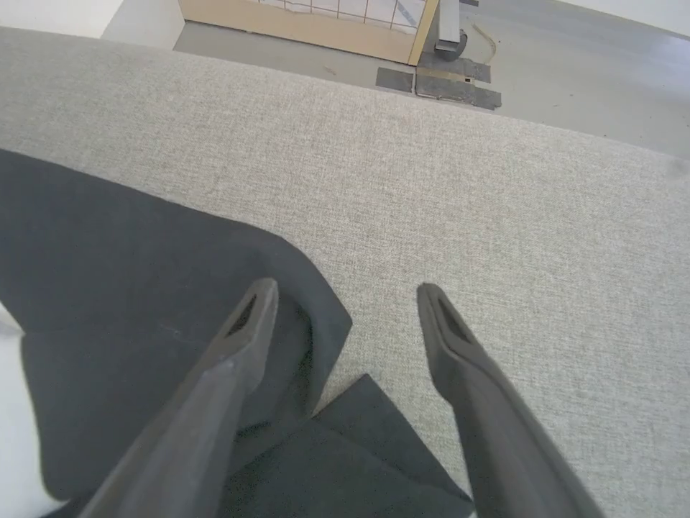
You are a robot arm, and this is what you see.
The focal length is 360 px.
In this image, is the point at (526,370) over 30 centimetres away from the camera? (yes/no) No
In this image, is the point at (154,267) over 11 centimetres away from the camera? (yes/no) Yes
In this image, is the point at (295,255) over 7 centimetres away from the camera? (yes/no) Yes
In this image, is the point at (27,275) over 11 centimetres away from the camera? (yes/no) Yes
In this image, is the point at (100,65) over 42 centimetres away from the camera? (yes/no) No
In this image, is the point at (323,330) over 24 centimetres away from the camera? (yes/no) No
The point at (603,52) is how far from the camera? No need to be exact. Spell it out. Eighty centimetres
